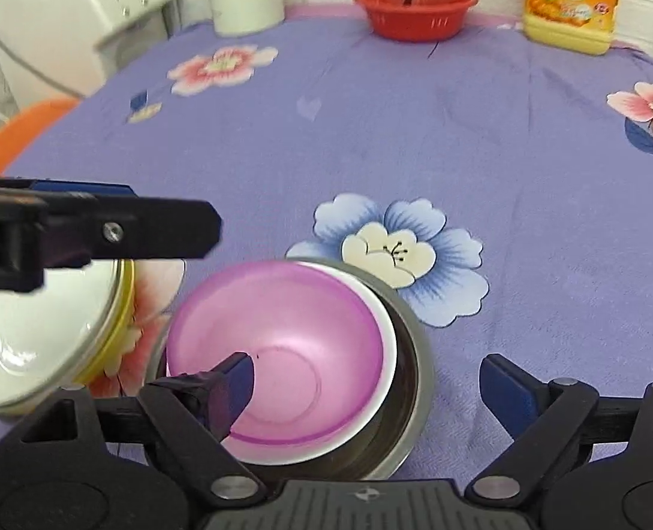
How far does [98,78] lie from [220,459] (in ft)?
2.892

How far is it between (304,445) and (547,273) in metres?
0.198

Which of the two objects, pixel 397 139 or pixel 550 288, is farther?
pixel 397 139

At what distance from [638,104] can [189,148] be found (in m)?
0.510

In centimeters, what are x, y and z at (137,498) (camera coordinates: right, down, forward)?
(-2.7, 3.3, 5.3)

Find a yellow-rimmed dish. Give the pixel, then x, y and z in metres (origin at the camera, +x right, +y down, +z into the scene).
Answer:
[121,320], at (-0.134, 0.037, 0.268)

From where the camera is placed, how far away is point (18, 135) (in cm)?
78.3

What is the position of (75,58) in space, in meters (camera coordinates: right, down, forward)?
(-0.499, -0.391, 0.704)

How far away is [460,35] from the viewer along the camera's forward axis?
1.884ft

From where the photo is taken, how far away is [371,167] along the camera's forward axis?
1.221ft

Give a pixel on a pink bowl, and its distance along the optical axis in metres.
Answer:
(286, 356), 0.242 metres

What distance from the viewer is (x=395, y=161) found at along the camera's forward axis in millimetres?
374

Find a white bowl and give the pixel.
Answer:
[388,344]

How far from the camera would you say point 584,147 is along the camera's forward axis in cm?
35.9

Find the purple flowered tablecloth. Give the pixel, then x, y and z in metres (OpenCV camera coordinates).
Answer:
(430,147), at (0.092, -0.106, 0.383)

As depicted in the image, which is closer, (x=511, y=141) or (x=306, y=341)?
(x=306, y=341)

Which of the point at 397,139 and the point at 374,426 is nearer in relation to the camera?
the point at 374,426

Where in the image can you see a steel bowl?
(412, 386)

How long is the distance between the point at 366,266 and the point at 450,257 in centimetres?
5.8

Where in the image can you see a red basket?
(415, 9)

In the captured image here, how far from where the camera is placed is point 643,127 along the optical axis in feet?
1.154

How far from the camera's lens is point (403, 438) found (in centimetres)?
17.6

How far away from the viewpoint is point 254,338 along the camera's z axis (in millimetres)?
241
